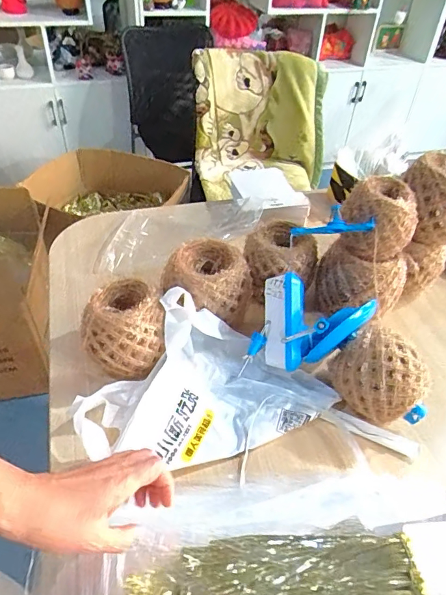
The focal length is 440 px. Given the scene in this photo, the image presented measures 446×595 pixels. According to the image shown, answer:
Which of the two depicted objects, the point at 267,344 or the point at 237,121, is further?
the point at 237,121

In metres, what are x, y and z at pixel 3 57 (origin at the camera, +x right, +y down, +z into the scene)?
(-1.135, -1.239, 2.282)

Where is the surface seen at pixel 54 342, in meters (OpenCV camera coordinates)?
(-0.298, 0.079, 0.781)

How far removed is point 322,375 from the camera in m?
0.759

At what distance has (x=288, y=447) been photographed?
65.9cm

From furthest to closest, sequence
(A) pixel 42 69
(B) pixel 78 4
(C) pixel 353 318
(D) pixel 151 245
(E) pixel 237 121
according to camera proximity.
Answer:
(A) pixel 42 69, (B) pixel 78 4, (E) pixel 237 121, (D) pixel 151 245, (C) pixel 353 318

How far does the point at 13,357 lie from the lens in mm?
1382

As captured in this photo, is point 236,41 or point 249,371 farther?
point 236,41

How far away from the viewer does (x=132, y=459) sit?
42.1 centimetres

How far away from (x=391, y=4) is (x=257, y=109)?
99.8cm

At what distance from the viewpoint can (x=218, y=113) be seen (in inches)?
71.59

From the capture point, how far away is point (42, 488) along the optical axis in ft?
1.195

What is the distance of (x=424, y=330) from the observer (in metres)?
0.849

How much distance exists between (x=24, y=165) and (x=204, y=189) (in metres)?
1.010

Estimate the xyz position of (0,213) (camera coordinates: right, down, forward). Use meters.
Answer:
(-0.743, -0.279, 1.472)

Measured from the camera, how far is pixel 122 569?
1.374 feet

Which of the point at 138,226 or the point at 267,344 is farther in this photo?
the point at 138,226

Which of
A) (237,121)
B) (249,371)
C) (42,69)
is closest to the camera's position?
(249,371)

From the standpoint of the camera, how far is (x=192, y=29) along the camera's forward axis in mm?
2097

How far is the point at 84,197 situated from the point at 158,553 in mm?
1820

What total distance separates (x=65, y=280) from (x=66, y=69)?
1766 mm

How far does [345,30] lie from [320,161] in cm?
97.6

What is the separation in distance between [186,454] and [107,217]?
26.13 inches
